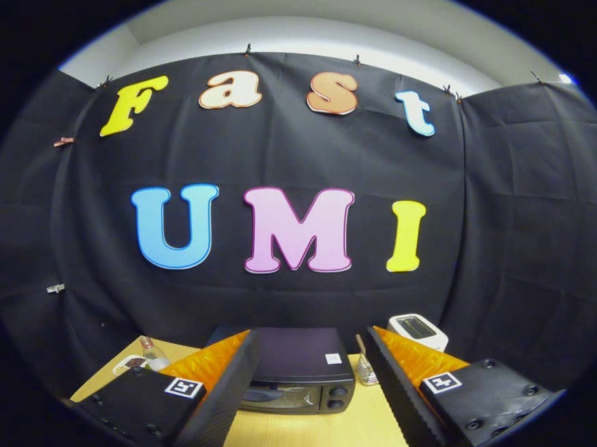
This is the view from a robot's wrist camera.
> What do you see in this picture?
I see my two gripper fingers reaching toward a dark toaster oven on a light wooden table, with a few other items beside it and colorful letters spelling "Fast UMI" on a black cloth backdrop.
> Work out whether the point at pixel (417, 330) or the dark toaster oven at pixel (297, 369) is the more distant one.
The point at pixel (417, 330).
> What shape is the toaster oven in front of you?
Boxy and rectangular
